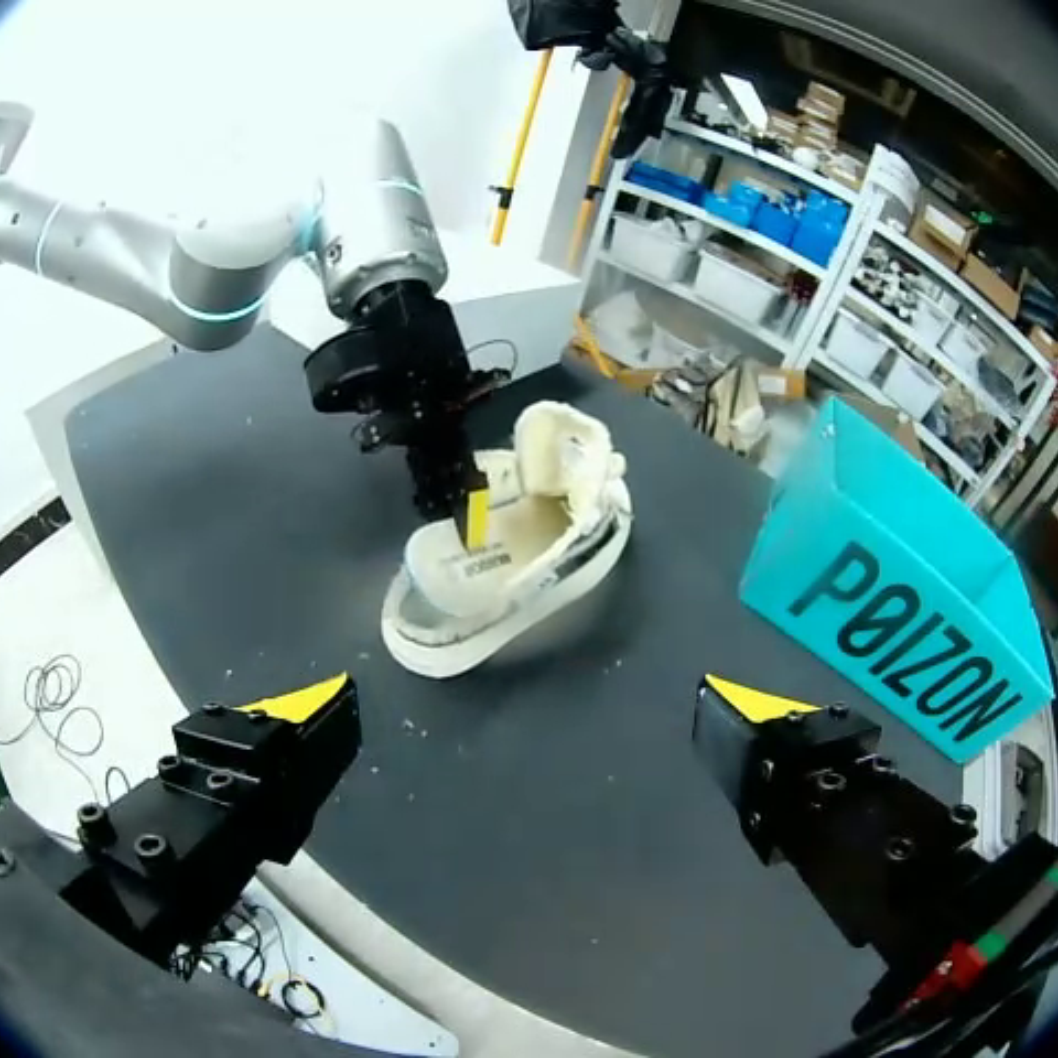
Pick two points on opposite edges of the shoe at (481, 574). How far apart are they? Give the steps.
Physical size ≈ 21.8 cm
Edges: (397, 659), (612, 444)
Apparent size = √((612 − 397)² + (659 − 444)²) = 304 px
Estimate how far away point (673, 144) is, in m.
1.842
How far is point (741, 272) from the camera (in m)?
1.726
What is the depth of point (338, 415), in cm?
48.3
